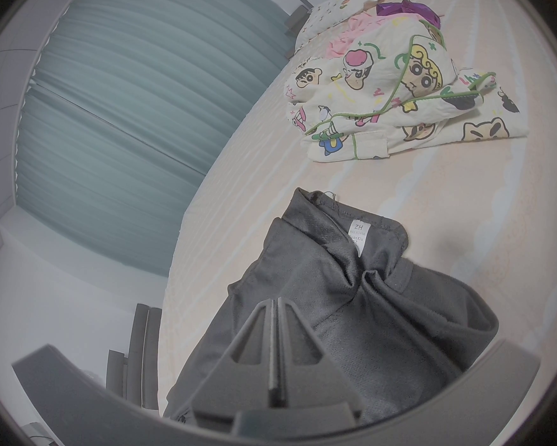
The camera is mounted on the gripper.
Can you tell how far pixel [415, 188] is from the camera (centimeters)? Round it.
11 centimeters
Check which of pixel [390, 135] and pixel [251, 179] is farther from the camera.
Pixel [251, 179]
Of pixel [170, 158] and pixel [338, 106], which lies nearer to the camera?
Pixel [338, 106]
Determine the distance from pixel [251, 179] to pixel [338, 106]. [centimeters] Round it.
27 centimeters
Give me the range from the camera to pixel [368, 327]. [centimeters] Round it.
9 centimeters
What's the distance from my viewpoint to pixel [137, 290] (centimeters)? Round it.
163 centimeters
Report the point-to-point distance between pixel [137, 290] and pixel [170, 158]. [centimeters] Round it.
175 centimeters
